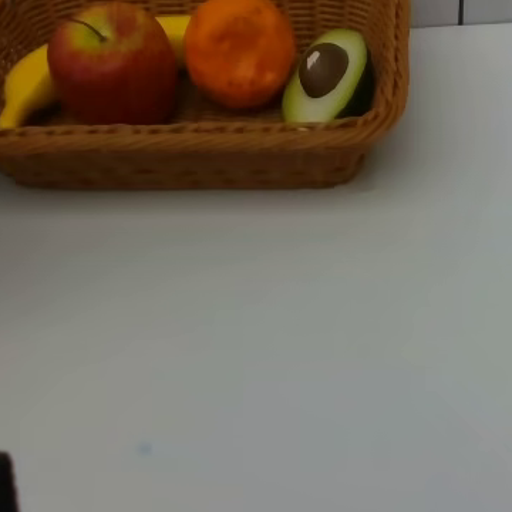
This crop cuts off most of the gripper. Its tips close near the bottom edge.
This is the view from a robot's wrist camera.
Measured from the fingertips, the light basket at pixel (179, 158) is 42.0cm away.
